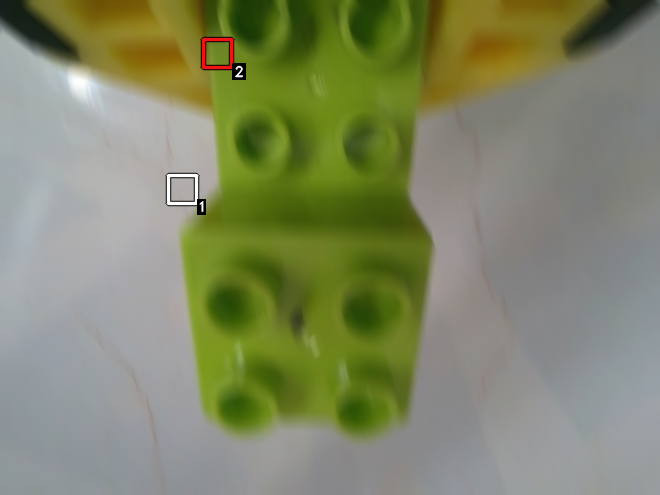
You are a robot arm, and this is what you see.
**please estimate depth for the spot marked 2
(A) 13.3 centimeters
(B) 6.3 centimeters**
B

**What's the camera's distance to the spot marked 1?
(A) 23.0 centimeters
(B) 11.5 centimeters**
A

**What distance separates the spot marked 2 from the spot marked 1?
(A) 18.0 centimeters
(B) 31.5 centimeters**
A

